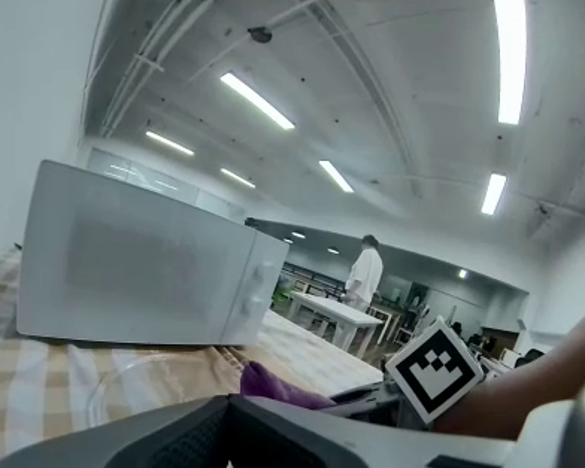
The distance from the plate near (135,379) to the surface at (394,400) is 31 cm.
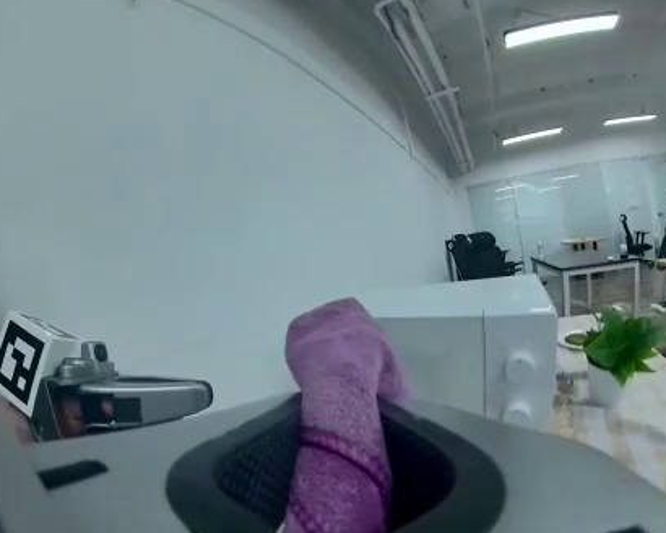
The distance from the surface at (403,166) to the soft purple cloth near (343,398) is 250 cm.
